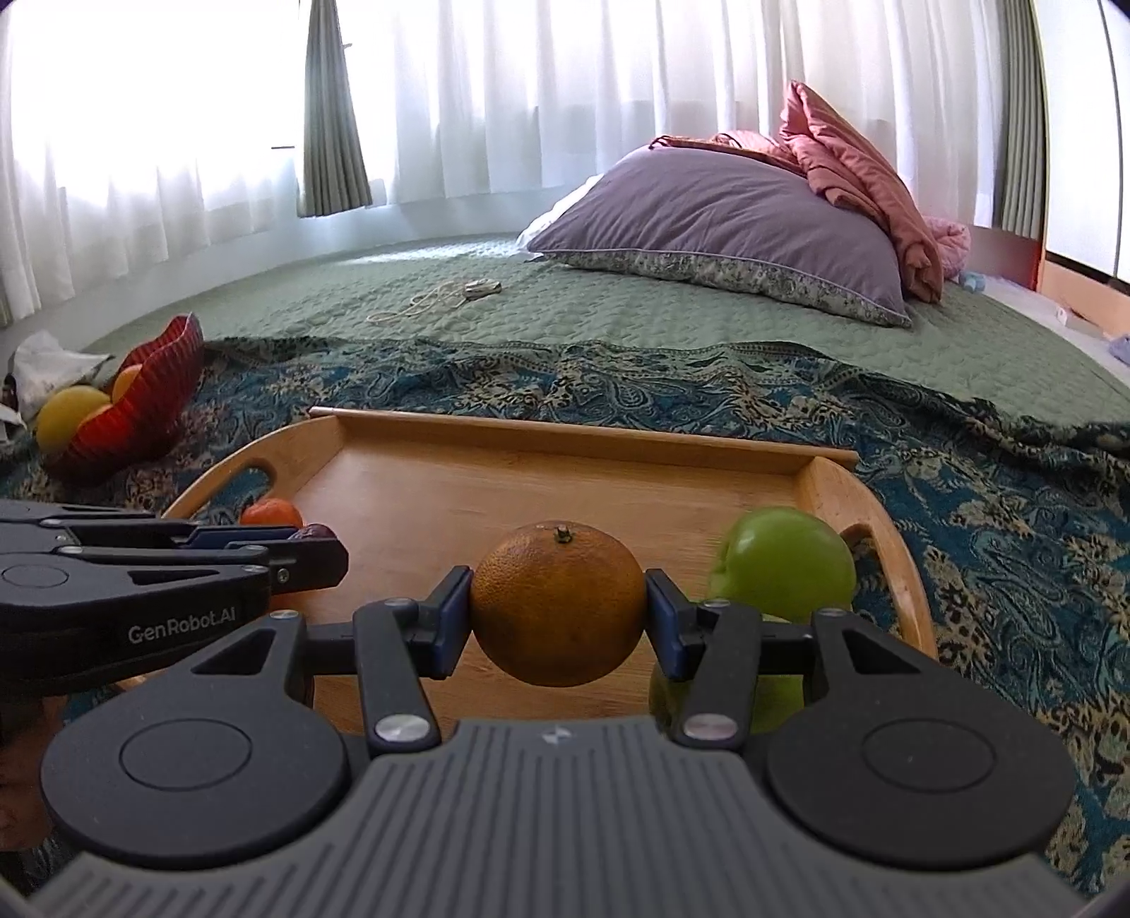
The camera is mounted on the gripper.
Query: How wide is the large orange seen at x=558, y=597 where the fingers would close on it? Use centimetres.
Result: 4 centimetres
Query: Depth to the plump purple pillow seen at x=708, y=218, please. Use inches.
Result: 30 inches
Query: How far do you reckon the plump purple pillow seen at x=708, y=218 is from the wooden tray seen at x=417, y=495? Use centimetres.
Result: 70 centimetres
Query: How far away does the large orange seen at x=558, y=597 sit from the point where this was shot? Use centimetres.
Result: 11 centimetres
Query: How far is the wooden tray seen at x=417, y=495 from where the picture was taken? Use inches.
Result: 12 inches
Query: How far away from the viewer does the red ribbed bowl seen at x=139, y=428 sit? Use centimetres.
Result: 33 centimetres
